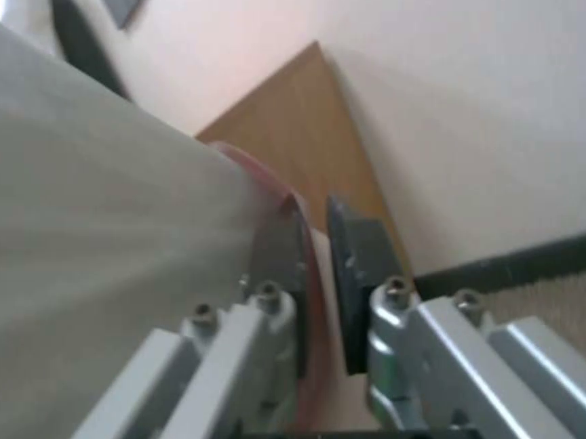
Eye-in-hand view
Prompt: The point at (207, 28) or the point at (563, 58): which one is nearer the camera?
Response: The point at (563, 58).

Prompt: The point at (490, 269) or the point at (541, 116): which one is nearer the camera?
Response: The point at (541, 116).

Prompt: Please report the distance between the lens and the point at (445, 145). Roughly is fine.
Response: 53 cm.

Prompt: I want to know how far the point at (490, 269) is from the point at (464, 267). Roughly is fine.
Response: 4 cm.

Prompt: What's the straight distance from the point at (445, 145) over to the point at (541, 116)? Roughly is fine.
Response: 13 cm.

